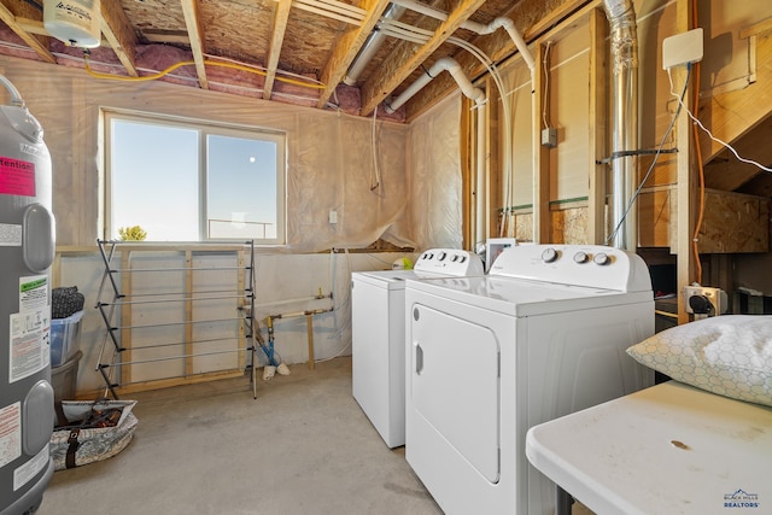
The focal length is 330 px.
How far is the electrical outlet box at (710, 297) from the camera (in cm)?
119.2
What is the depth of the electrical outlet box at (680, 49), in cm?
123.3
